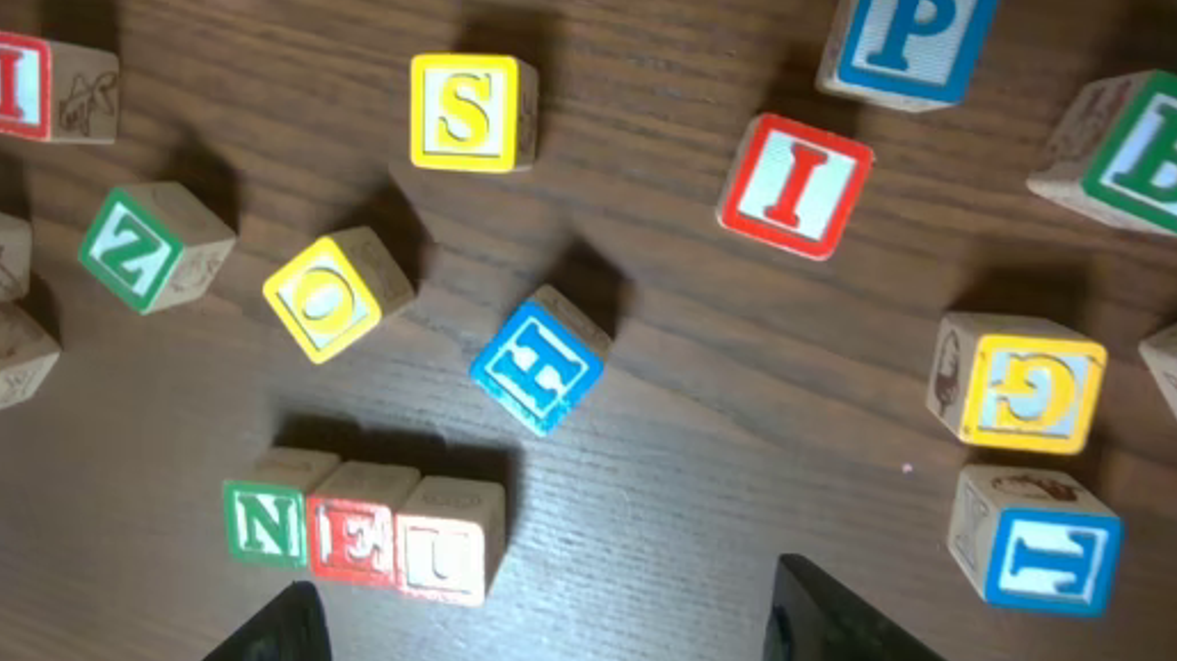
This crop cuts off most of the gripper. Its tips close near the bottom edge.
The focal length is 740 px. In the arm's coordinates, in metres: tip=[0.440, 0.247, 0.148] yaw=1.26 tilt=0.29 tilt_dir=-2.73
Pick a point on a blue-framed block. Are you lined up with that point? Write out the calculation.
Blue-framed block: pixel (538, 371)
Going straight down, the gripper lands at: (623, 370)
Offset right in the picture ≈ -0.022 m
Offset up in the picture ≈ 0.006 m
Picture right, in the arm's axes = (cos(yaw), sin(yaw)) = (cos(1.26), sin(1.26)) = (0.306, 0.952)
Picture up, in the arm's axes = (-sin(yaw), cos(yaw)) = (-0.952, 0.306)
Move = offset right × picture right + offset up × picture up = -0.022 × (0.306, 0.952) + 0.006 × (-0.952, 0.306) = (-0.012, -0.019) m
Target = tip + move = (0.440, 0.247) + (-0.012, -0.019) = (0.428, 0.228) m
Length of the move = √((-0.012)² + (-0.019)²) = 0.022 m
Lined up (within 0.02 m)? 0.022 ≥ 0.02, so no
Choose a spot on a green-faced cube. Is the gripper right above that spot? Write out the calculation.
Green-faced cube: pixel (1157, 142)
Going straight down, the gripper lands at: (623, 370)
Offset right in the picture ≈ 0.125 m
Offset up in the picture ≈ 0.069 m
Picture right, in the arm's axes = (cos(yaw), sin(yaw)) = (cos(1.26), sin(1.26)) = (0.306, 0.952)
Picture up, in the arm's axes = (-sin(yaw), cos(yaw)) = (-0.952, 0.306)
Move = offset right × picture right + offset up × picture up = 0.125 × (0.306, 0.952) + 0.069 × (-0.952, 0.306) = (-0.027, 0.140) m
Target = tip + move = (0.440, 0.247) + (-0.027, 0.140) = (0.413, 0.387) m
Length of the move = √((-0.027)² + 0.140²) = 0.143 m
Lined up (within 0.02 m)? 0.143 ≥ 0.02, so no
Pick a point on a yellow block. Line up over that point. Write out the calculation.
Yellow block: pixel (467, 85)
Going straight down, the gripper lands at: (623, 370)
Offset right in the picture ≈ -0.041 m
Offset up in the picture ≈ 0.084 m
Picture right, in the arm's axes = (cos(yaw), sin(yaw)) = (cos(1.26), sin(1.26)) = (0.306, 0.952)
Picture up, in the arm's axes = (-sin(yaw), cos(yaw)) = (-0.952, 0.306)
Move = offset right × picture right + offset up × picture up = -0.041 × (0.306, 0.952) + 0.084 × (-0.952, 0.306) = (-0.093, -0.013) m
Target = tip + move = (0.440, 0.247) + (-0.093, -0.013) = (0.347, 0.234) m
Length of the move = √((-0.093)² + (-0.013)²) = 0.094 m
Already lined up (within 0.02 m)? 0.094 ≥ 0.02, so no
